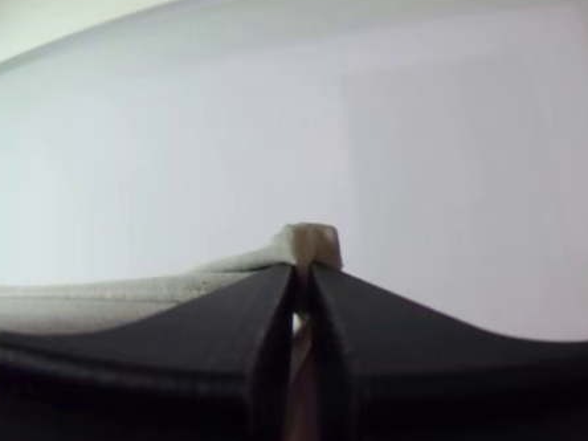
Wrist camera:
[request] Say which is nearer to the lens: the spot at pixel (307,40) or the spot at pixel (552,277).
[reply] spot at pixel (552,277)
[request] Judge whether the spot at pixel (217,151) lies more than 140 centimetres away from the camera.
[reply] nope
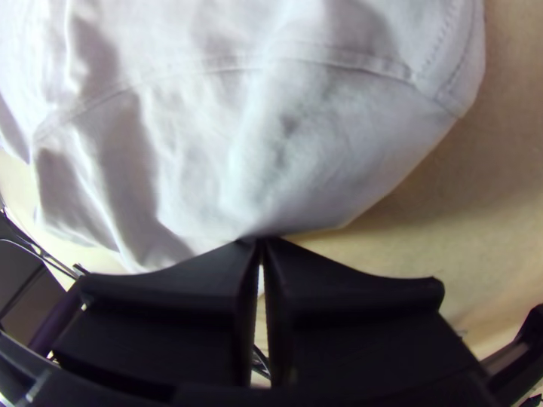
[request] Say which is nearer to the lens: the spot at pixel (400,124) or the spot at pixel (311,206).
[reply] spot at pixel (400,124)
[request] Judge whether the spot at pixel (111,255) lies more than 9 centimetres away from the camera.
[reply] yep
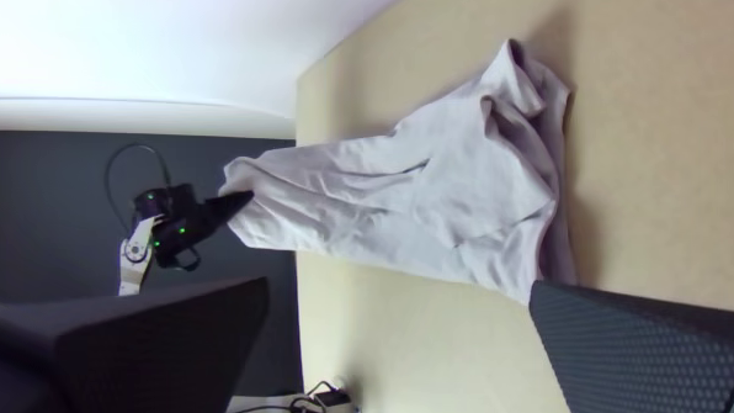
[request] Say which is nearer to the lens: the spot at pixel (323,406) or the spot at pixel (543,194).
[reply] spot at pixel (543,194)
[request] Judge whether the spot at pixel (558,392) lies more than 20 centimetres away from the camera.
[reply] yep
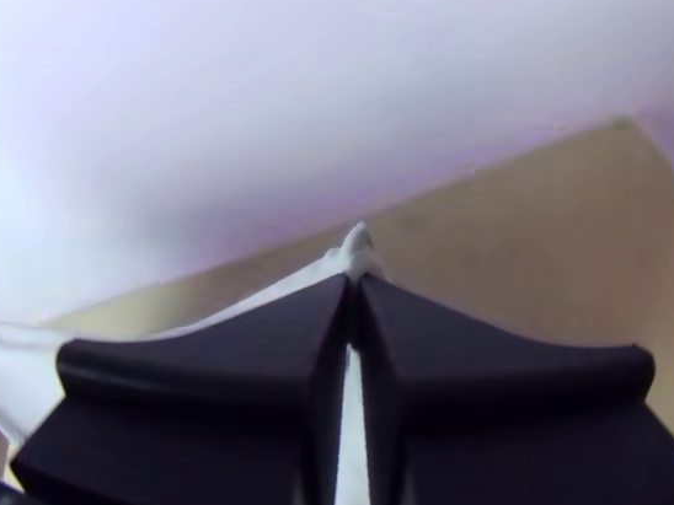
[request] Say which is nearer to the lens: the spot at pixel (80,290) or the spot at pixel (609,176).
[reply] spot at pixel (609,176)
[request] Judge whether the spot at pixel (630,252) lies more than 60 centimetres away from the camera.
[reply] nope
